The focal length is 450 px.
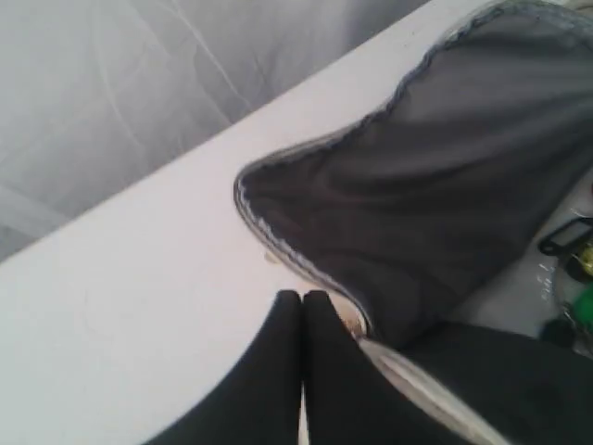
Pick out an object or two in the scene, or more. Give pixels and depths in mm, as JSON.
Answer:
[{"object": "table", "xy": [139, 278], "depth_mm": 523}]

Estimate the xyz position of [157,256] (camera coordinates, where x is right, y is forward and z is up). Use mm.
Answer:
(-159, 530, -63)

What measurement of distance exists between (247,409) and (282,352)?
0.061 ft

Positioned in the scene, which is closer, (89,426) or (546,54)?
(546,54)

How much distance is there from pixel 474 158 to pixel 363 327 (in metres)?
0.17

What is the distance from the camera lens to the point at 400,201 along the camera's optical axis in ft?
1.28

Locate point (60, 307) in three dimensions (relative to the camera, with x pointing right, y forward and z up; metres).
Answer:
(-0.269, 0.529, -0.121)

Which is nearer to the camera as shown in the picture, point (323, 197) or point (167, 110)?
point (323, 197)

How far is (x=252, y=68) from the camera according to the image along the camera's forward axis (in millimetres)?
645

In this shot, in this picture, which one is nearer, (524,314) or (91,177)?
(524,314)

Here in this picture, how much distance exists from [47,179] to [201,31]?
28.6 centimetres

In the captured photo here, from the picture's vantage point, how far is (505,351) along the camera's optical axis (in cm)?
28.8

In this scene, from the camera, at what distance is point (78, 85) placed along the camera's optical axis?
1.796ft

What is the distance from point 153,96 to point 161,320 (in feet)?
0.95

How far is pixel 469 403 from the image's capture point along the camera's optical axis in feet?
0.79

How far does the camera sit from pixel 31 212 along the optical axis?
648 millimetres

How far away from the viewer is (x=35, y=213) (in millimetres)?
651

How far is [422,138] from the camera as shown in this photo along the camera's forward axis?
0.39 meters
